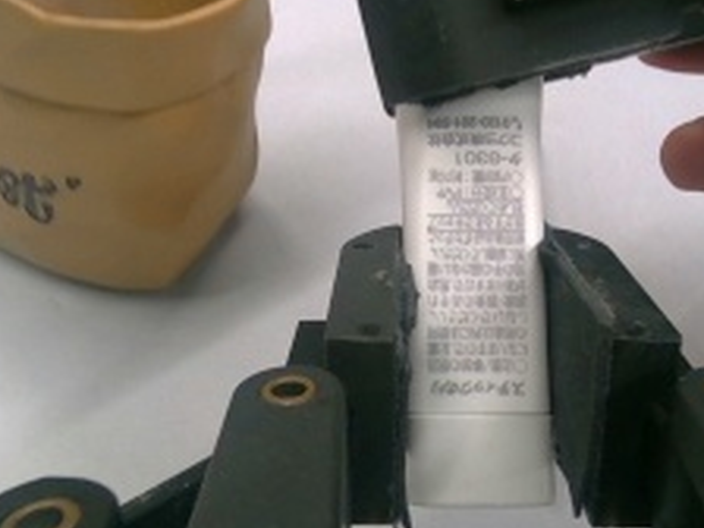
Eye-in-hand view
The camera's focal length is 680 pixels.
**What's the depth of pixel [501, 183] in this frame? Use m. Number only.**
0.094

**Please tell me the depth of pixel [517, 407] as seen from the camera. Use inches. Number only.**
3.4

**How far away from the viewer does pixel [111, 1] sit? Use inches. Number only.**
7.4

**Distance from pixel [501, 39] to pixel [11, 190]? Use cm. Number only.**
12.0

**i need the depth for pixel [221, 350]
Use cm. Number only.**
17.4

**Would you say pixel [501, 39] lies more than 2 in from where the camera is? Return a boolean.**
True

